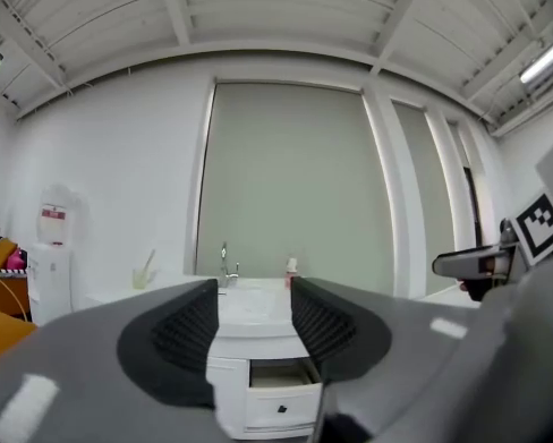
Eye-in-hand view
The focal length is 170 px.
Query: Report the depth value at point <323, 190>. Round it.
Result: 4 feet
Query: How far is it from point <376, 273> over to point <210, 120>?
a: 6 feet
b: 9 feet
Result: a: 6 feet
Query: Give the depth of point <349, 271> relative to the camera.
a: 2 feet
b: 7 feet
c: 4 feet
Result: c: 4 feet
